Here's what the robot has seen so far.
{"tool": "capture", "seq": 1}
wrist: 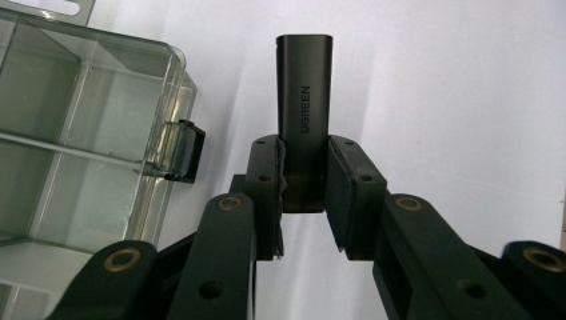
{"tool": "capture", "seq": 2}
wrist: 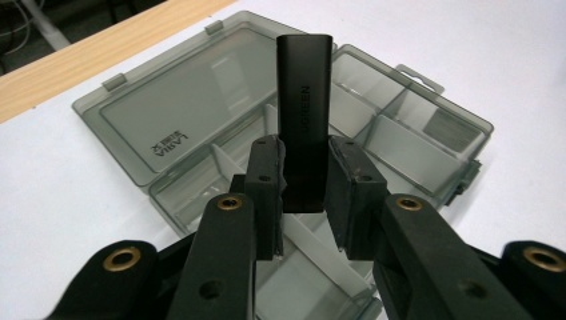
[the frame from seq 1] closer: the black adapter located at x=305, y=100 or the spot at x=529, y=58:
black adapter located at x=305, y=100
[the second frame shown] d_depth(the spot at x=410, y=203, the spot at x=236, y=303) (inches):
1.1
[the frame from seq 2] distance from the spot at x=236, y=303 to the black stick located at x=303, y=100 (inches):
2.8
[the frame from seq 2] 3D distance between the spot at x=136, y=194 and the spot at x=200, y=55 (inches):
5.9
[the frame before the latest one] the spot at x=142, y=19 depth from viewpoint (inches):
6.2
